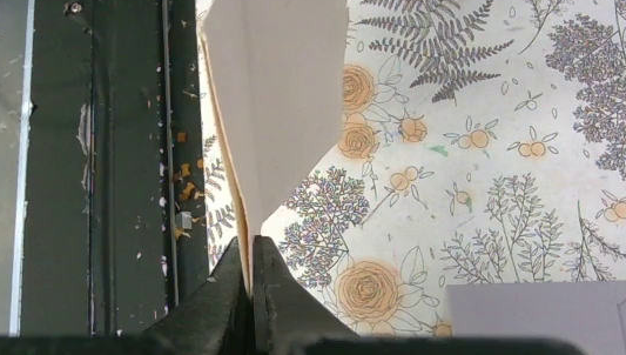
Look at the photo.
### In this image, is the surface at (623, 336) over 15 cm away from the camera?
Yes

